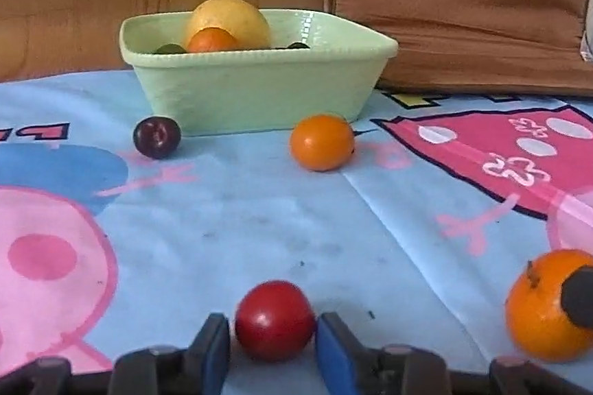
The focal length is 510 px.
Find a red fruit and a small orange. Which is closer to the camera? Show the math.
Red fruit: pixel (274, 321), depth ≈ 15.1 cm
Small orange: pixel (322, 142), depth ≈ 26.0 cm
Depths: 15.1 < 26.0
Closer to the camera: red fruit
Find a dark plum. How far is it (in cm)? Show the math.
Location: (158, 137)
Edge pixels: (132, 138), (181, 138)
Size in the image = 181 - 132 = 49 px
True size ≈ 2.7 cm
Depth = focal length × true size / size in the image = 510 × 2.7 / 49 = 28.1 cm
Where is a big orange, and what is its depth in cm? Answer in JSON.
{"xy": [551, 307], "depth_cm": 14.7}
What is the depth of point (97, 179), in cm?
25.5
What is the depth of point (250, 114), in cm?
30.0
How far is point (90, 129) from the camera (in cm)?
30.8
